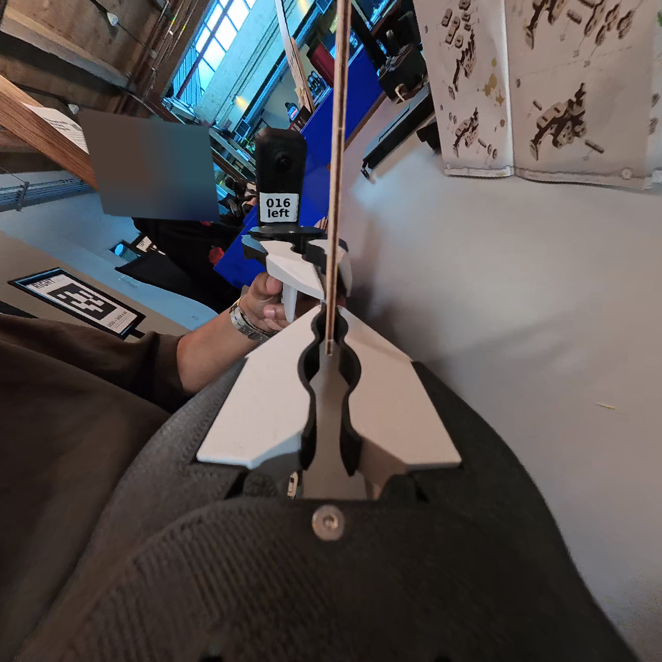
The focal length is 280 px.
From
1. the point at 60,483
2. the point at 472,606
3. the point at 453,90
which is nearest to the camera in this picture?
the point at 472,606

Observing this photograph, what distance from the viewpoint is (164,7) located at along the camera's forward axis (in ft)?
13.617

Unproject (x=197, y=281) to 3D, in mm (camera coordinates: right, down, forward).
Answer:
(-590, -221, 1229)

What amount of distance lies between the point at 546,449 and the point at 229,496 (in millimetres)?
114

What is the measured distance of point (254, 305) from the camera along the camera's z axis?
29.9cm

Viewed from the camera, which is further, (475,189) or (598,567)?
(475,189)

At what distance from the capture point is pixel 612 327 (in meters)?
0.111

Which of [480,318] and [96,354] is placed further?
[96,354]

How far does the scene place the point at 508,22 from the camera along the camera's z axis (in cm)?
15.2

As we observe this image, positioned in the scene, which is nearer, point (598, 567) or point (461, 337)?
point (598, 567)

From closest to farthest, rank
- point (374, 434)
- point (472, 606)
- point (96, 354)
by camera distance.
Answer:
point (472, 606) < point (374, 434) < point (96, 354)

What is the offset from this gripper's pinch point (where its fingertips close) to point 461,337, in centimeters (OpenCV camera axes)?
(7.6, 1.8, 0.9)

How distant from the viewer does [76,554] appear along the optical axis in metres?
0.236

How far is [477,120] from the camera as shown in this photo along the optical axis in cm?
20.5

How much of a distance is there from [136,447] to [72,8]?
5643 mm

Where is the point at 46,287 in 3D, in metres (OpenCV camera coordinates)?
(-0.893, -0.138, 0.873)

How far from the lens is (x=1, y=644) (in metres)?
0.185

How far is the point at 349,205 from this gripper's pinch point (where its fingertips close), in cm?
36.6

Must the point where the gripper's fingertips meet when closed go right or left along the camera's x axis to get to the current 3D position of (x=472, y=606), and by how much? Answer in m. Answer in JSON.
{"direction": "right", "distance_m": 0.021}

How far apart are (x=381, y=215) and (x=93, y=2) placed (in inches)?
228.05

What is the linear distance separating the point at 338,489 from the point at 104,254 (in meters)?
5.278

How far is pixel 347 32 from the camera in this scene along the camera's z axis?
84 mm

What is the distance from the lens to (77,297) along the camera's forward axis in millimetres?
934

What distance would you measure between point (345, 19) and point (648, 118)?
12.7 cm

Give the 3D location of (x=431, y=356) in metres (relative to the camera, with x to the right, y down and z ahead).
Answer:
(0.062, 0.016, 0.170)

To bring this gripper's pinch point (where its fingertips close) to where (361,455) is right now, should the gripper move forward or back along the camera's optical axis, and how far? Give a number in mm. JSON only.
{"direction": "back", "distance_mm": 81}

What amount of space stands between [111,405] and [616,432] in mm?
439
